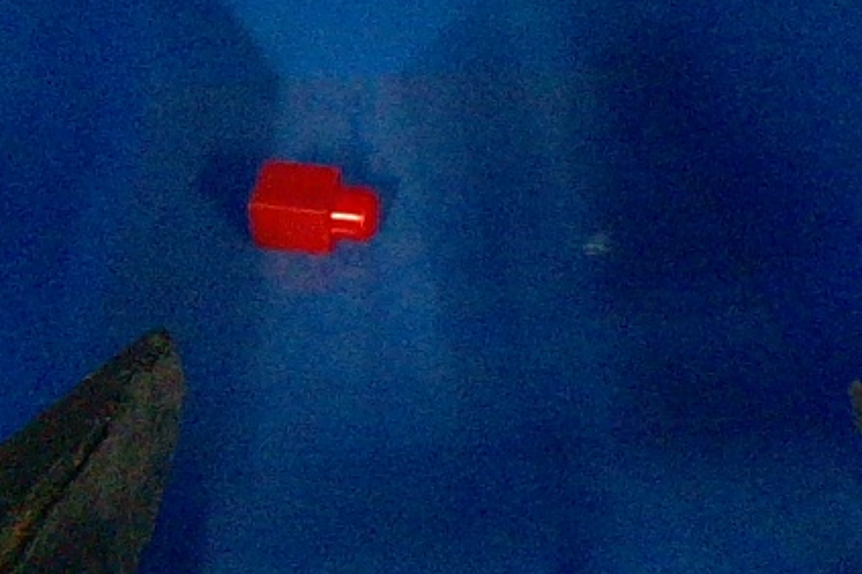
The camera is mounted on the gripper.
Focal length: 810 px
the red single-stud block fingertip range: 293 millimetres
